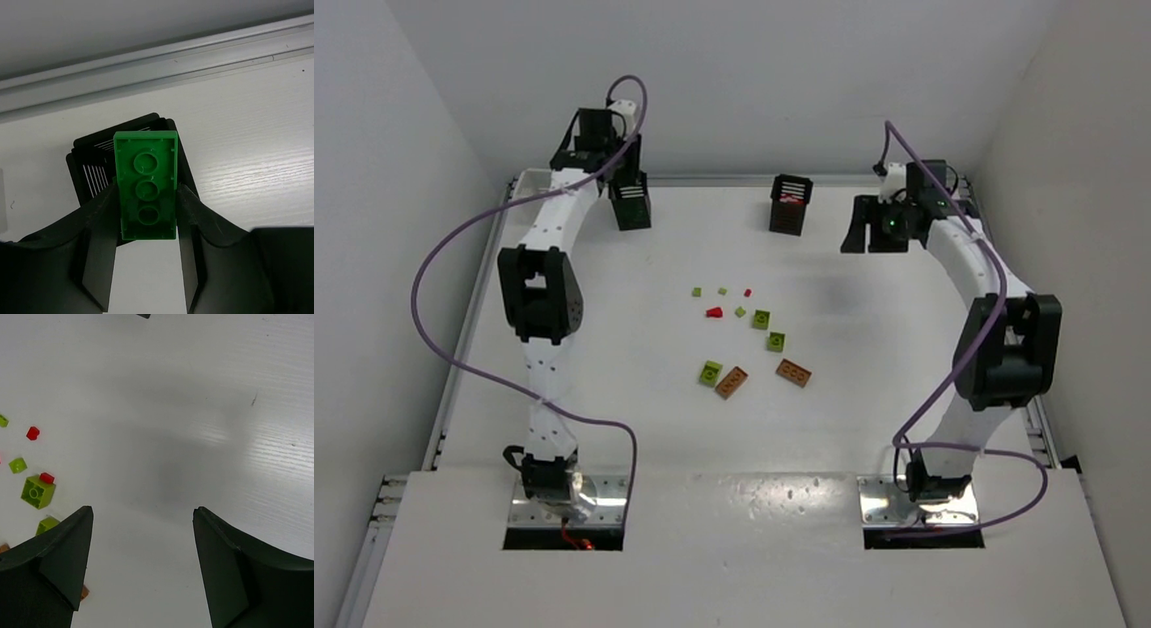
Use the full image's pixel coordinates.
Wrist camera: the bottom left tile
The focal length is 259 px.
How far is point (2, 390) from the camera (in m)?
0.34
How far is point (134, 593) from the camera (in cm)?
33.1
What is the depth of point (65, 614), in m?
0.10
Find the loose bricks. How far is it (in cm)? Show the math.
Pixel: (38, 491)
Edges: (24, 483), (51, 499)
Apparent size = √((51 − 24)² + (499 − 483)²) = 31 px
Physical size ≈ 3.9 cm
Depth = focal length × physical size ÷ apparent size = 259 × 3.9 ÷ 31 = 32.6 cm
